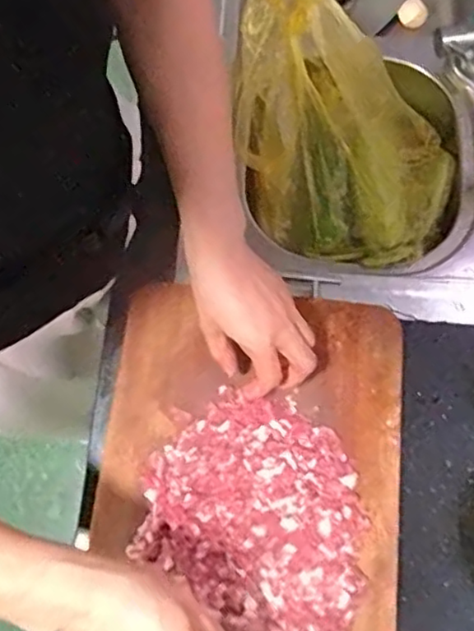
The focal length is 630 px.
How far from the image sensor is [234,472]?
0.57m

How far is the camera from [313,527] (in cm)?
55.8

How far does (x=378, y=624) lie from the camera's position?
552mm

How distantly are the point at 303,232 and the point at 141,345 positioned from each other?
219 millimetres

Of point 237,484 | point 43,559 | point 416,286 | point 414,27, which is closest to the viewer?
point 43,559

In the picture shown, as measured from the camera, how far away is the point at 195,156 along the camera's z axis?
465 millimetres

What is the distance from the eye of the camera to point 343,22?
2.025 ft

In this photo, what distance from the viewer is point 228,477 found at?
1.872 ft

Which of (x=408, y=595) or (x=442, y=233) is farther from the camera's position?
(x=442, y=233)

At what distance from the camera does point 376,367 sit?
599 millimetres

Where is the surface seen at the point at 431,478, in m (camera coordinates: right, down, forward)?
(0.182, 0.149, 0.609)

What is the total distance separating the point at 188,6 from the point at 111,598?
0.39 metres

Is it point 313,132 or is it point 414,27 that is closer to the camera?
point 313,132

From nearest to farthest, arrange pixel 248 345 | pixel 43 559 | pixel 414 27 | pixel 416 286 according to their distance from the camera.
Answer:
pixel 43 559 → pixel 248 345 → pixel 416 286 → pixel 414 27

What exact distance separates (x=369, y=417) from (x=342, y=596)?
0.15m

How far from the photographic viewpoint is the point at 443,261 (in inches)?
26.34

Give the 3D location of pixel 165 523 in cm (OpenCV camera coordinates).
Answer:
(-6.1, 17.4, 55.9)

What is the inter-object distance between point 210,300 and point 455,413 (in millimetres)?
275

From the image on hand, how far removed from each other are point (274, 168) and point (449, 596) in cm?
44.8

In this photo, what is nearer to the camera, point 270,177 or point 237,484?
point 237,484

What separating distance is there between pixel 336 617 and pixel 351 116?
474 millimetres

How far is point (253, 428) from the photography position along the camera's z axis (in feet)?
1.92

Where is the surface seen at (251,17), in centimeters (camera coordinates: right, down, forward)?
(1.6, -32.3, 64.8)
